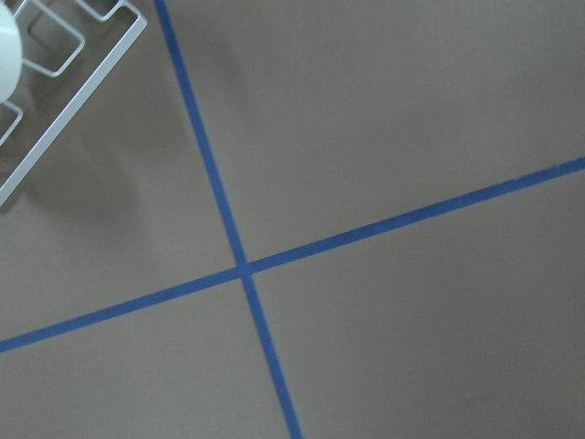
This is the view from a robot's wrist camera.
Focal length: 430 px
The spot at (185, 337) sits 36.4 cm from the camera.
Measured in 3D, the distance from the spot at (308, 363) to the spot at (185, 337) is 10.8 cm.
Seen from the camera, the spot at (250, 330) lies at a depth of 35.9 cm.
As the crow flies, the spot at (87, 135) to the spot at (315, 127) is 20.5 cm.
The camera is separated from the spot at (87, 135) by 38.1 cm.
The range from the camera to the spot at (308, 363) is 35.3 cm.
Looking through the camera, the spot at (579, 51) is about 34.2 cm away.
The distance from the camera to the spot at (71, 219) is 38.0 cm.
